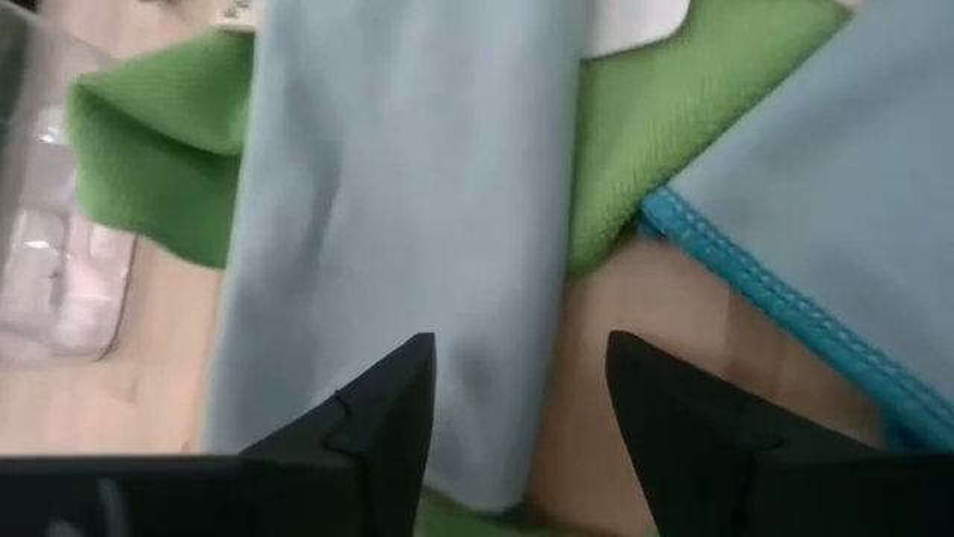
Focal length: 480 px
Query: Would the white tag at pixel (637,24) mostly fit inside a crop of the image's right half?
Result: yes
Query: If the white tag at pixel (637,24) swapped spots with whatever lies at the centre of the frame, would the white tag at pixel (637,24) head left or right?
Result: left
